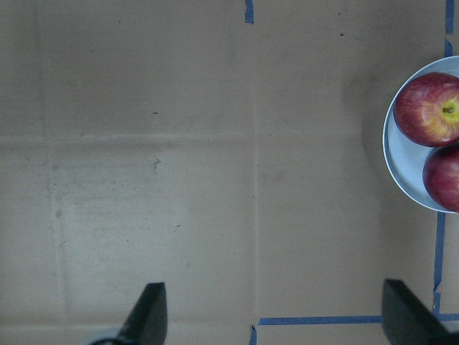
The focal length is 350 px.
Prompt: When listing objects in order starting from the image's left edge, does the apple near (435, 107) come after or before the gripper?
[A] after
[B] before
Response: [A] after

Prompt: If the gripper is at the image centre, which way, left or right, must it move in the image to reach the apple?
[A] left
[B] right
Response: [B] right

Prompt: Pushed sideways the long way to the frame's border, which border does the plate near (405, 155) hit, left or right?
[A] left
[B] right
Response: [A] left

